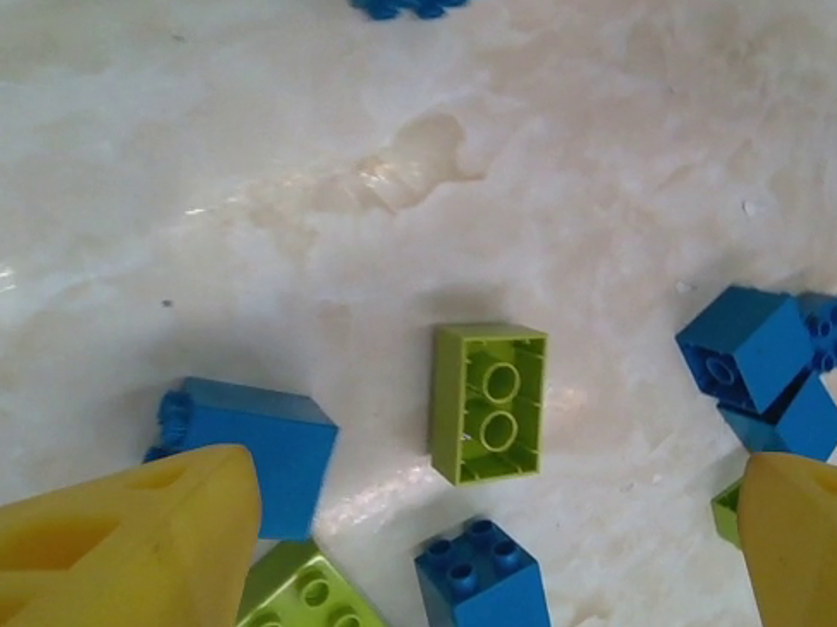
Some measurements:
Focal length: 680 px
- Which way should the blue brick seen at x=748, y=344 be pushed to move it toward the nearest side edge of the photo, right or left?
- Right
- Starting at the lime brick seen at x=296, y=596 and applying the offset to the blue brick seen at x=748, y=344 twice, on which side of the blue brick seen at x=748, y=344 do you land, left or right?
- Right
